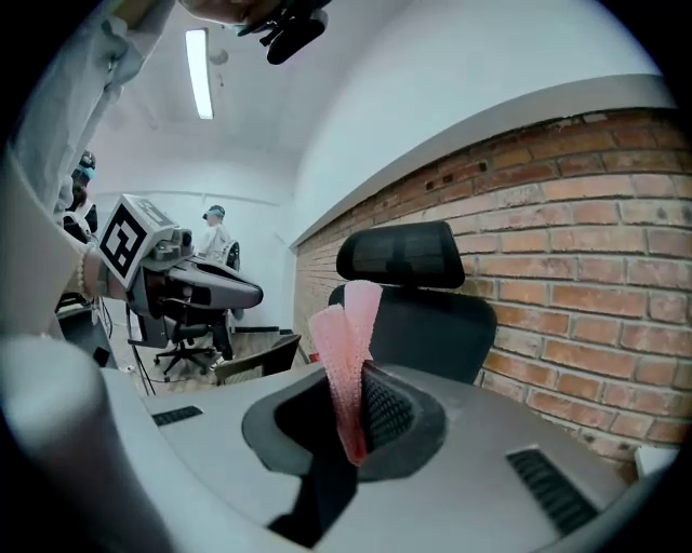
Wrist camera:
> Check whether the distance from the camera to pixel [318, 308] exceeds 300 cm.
Nope
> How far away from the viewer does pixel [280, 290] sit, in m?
2.744 m
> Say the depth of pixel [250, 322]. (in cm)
251.4 cm
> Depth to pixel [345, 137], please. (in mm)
959 mm
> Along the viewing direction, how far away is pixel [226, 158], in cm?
212.3 cm
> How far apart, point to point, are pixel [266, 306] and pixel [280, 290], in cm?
37.9 cm
